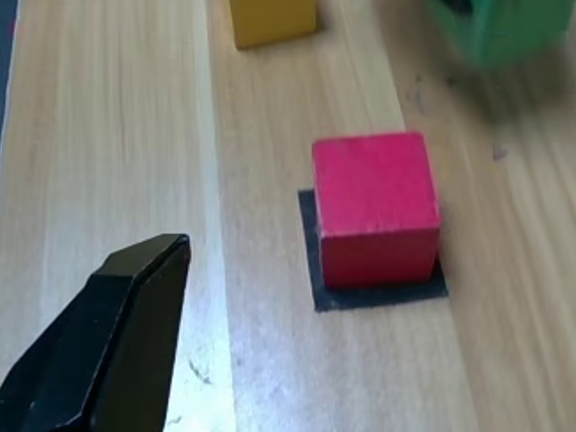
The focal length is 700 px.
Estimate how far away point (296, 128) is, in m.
0.30
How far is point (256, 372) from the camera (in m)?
0.25
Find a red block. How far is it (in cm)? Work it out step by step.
Pixel: (376, 197)
Edges: (371, 137), (383, 283)
Span in the image = sqrt((383 - 371)^2 + (283 - 137)^2) = 146 px
True span ≈ 5.4 cm
Distance = focal length * true span / span in the image = 700 * 5.4 / 146 = 25.9 cm
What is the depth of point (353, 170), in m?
0.24
